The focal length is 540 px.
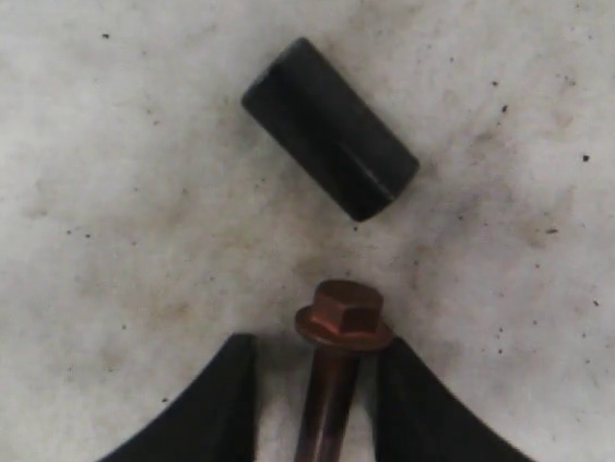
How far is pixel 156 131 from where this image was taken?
110mm

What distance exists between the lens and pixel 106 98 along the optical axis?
0.11 meters

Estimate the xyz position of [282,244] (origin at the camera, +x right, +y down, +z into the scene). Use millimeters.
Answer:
(-5, 3, 116)

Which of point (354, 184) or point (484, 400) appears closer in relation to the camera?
point (354, 184)

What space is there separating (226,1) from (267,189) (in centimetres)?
3.8

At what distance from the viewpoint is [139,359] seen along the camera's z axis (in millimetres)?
119

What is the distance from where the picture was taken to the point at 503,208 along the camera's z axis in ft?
0.39

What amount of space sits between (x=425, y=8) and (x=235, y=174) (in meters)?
0.05

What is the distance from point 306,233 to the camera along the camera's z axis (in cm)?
11.6

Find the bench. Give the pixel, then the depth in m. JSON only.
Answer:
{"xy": [87, 255], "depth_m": 0.114}

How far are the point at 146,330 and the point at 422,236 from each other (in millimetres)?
64

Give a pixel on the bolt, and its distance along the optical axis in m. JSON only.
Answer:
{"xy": [330, 418], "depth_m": 0.114}

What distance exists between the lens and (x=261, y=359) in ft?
0.40

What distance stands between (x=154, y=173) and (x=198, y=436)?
5.6cm

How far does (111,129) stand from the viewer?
10.9cm

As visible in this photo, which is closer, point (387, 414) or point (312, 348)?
point (387, 414)

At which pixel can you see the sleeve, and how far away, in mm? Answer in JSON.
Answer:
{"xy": [330, 130], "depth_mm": 98}

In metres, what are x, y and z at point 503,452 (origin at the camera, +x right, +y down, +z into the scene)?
(0.026, 0.030, 0.073)

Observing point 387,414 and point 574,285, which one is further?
point 574,285

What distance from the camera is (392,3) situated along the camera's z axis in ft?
0.35
